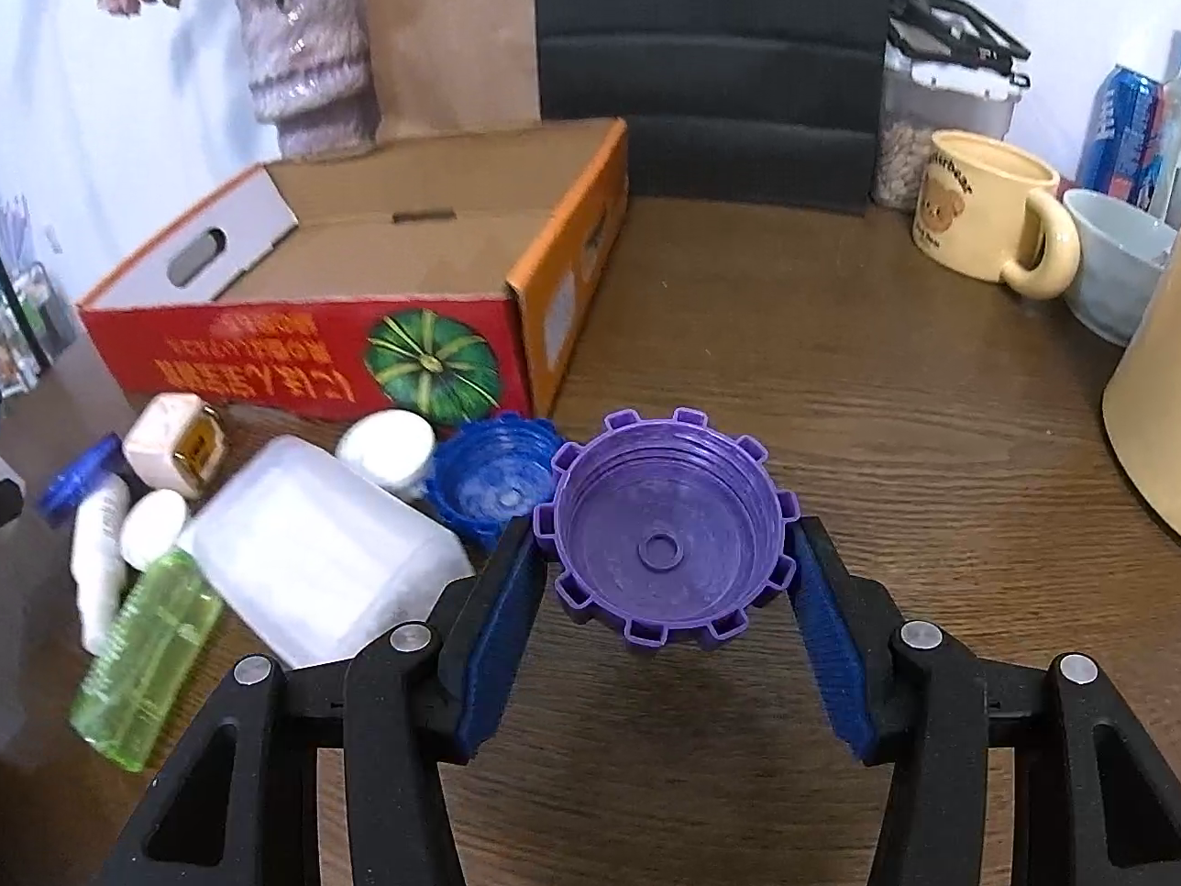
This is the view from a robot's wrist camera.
Suppose a leash fixed at the camera lets a toy go as far as the bear mug at most. Could the toy get to the purple ridged plastic lid?
A: yes B: no
A

Is the list [the blue cap at <492, 471>, the bear mug] already sorted by image x from smallest to largest, with x growing rightward?
A: yes B: no
A

Would nudging the bear mug rightward in the camera's view give it more room from the blue cap at <492, 471>?
A: no B: yes
B

If a loop walks image rows from top to bottom, which of the bear mug or the blue cap at <492, 471> does it hit last?
A: the bear mug B: the blue cap
B

